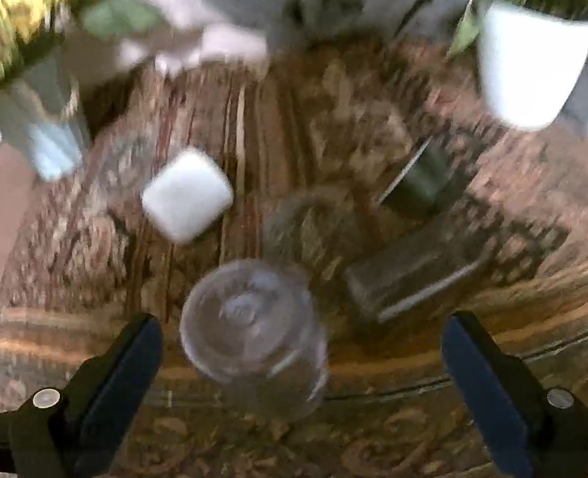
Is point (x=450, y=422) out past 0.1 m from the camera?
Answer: Yes.
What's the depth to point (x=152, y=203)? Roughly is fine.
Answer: About 0.34 m.
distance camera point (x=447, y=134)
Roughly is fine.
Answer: About 0.41 m.
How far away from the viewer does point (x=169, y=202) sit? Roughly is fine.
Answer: About 0.34 m.
